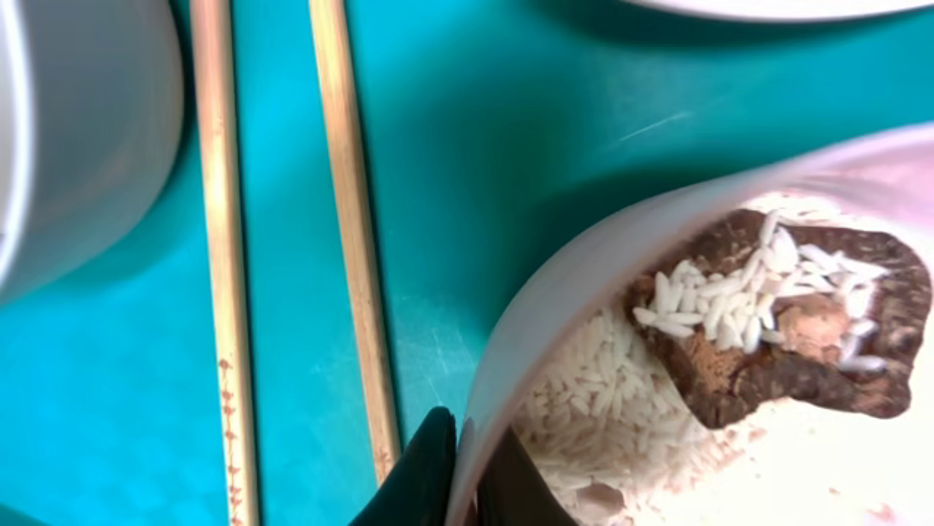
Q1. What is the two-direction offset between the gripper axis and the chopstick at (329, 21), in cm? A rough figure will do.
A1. The sideways and vertical offset from the gripper's axis to the chopstick at (329, 21) is 3 centimetres to the left and 8 centimetres up.

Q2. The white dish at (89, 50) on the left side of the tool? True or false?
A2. True.

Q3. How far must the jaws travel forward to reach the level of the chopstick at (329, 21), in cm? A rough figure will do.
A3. ~4 centimetres.

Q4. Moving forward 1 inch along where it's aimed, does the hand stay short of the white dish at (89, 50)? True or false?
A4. False.

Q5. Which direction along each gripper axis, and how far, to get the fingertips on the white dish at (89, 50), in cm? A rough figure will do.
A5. 6 centimetres to the left; 7 centimetres up; 1 centimetre forward.

